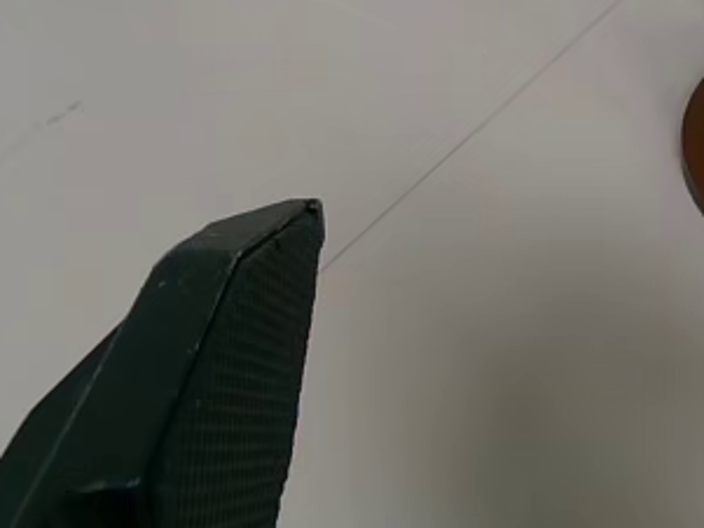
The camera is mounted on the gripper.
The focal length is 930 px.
From the viewpoint of this photo, the spot at (417, 120) is 341 millimetres away.
Of the spot at (232, 185) and the spot at (211, 302), the one in front from the camera's view is the spot at (211, 302).
Of the spot at (698, 108) and the spot at (178, 360), the one farther from the camera is the spot at (698, 108).
The estimated depth of the spot at (148, 526) from the camera is 64 millimetres.
Between the spot at (178, 360) and the spot at (211, 302), the distance is 7 millimetres.
Along the camera's viewing axis, the spot at (553, 12) is 351 millimetres out.
The segment joining the spot at (148, 526) and the spot at (553, 12) has a length of 323 millimetres.
